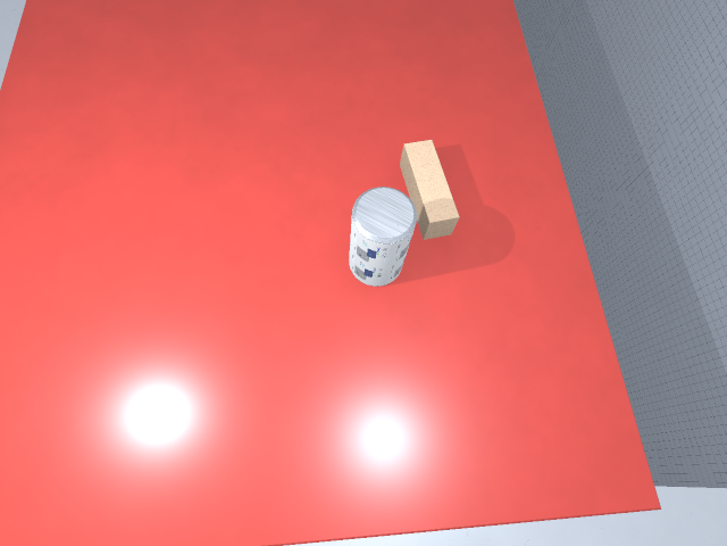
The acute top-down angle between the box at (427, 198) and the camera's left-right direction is 77 degrees.
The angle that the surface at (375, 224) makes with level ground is 0 degrees.
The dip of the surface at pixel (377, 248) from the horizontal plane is 90 degrees.
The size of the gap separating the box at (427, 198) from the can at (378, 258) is 37 mm.
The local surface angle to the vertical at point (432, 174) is 90 degrees.
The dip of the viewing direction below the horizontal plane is 66 degrees.
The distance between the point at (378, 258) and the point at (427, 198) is 123 mm.
